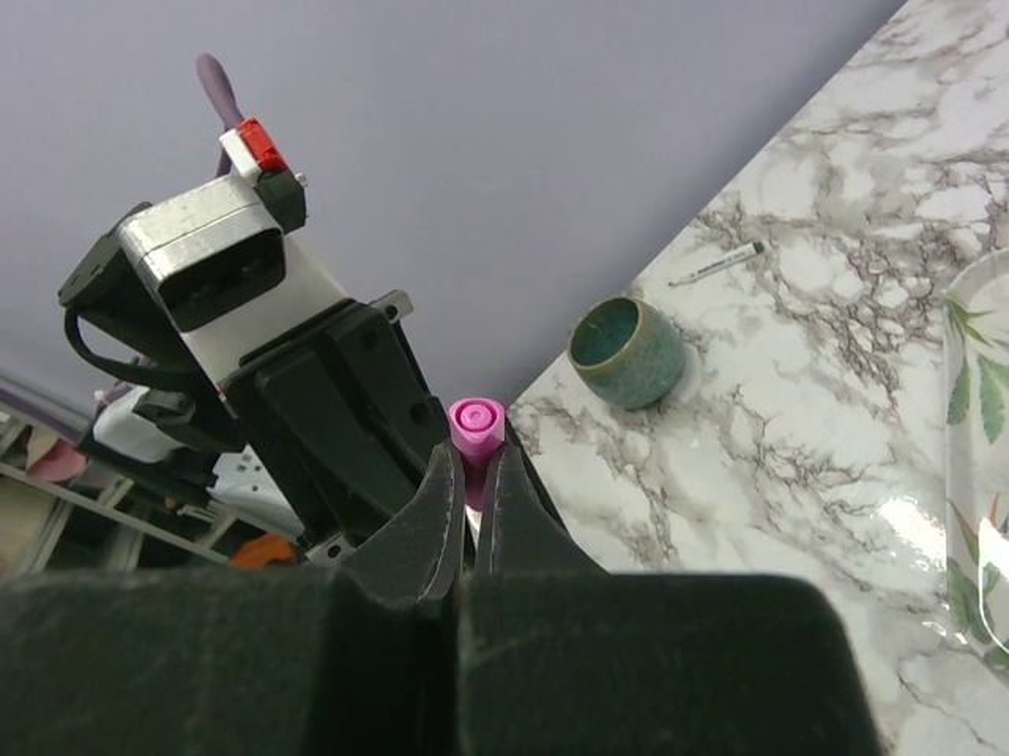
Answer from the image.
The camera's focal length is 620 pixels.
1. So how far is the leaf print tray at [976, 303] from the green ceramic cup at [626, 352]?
Approx. 27.3 cm
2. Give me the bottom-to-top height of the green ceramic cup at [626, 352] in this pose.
Approx. 8.8 cm
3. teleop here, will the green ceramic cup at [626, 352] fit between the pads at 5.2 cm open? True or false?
False
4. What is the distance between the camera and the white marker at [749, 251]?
Approx. 66.1 cm
